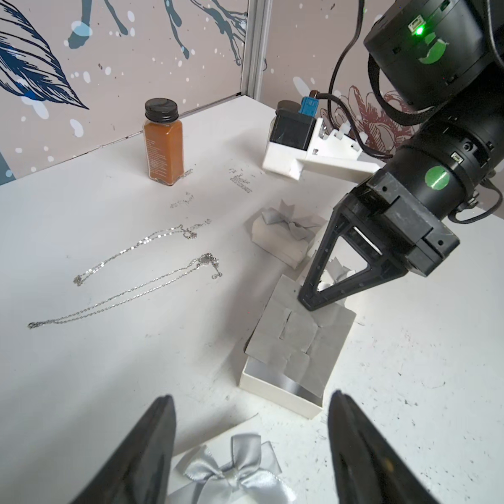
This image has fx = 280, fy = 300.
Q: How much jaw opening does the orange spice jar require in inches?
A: 2.1
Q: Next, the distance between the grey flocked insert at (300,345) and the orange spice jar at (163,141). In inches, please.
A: 12.1
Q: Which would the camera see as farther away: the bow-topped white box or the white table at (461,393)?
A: white table
